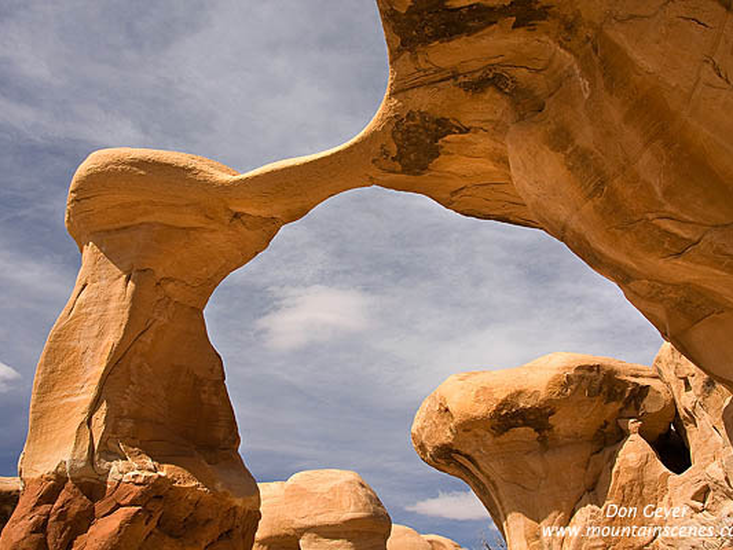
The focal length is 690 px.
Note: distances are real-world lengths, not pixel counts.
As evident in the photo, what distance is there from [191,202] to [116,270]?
96 centimetres

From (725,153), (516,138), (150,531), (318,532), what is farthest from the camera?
(318,532)

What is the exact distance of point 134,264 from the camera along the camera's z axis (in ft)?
21.4

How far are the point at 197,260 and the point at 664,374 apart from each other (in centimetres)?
601

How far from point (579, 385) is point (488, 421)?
49.1 inches

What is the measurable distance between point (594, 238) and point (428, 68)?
159 cm

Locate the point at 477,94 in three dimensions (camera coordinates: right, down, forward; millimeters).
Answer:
(775, -1260, 4836)

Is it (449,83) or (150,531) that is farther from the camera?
(150,531)

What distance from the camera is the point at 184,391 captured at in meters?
6.82

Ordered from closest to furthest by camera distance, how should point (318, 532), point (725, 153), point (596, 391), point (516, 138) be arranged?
point (725, 153), point (516, 138), point (596, 391), point (318, 532)

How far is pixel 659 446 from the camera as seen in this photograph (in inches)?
362

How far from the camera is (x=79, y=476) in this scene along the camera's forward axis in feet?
18.9

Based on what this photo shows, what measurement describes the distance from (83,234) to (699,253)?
5.49m

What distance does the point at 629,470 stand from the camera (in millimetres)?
8432

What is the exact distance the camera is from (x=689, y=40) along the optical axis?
359cm

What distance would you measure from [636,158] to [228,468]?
4.70 meters

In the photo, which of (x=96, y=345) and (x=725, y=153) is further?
(x=96, y=345)

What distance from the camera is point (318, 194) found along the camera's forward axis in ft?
20.6

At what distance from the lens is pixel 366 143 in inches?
224

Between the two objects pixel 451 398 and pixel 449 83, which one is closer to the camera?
pixel 449 83

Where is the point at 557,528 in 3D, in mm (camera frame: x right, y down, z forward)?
(2394, 3179, 8717)

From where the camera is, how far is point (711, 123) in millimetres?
3700

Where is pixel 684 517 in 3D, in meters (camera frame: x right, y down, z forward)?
(3.32, 2.54, 7.29)
